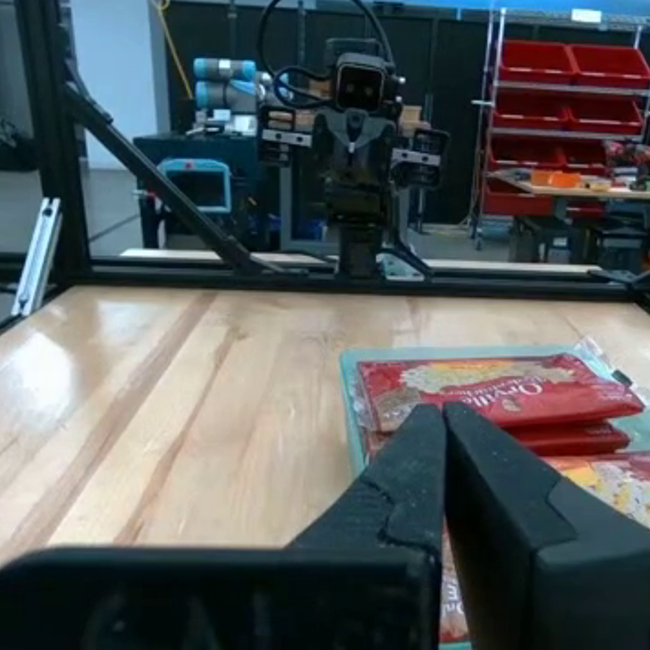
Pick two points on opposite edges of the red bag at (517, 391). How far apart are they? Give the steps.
Physical span ≈ 16.1 cm
Edge pixels: (367, 397), (626, 388)
Span in pixels = √((626 - 367)² + (397 - 388)²) = 259 px
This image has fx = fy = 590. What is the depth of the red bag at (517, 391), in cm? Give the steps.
Depth = focal length × physical span / span in pixels = 590 × 16.1 / 259 = 36.7 cm
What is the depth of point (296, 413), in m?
0.472
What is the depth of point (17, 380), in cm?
49.8
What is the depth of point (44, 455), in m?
0.400
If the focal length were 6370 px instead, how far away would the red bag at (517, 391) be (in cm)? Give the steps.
Depth = focal length × physical span / span in pixels = 6370 × 16.1 / 259 = 396.0 cm
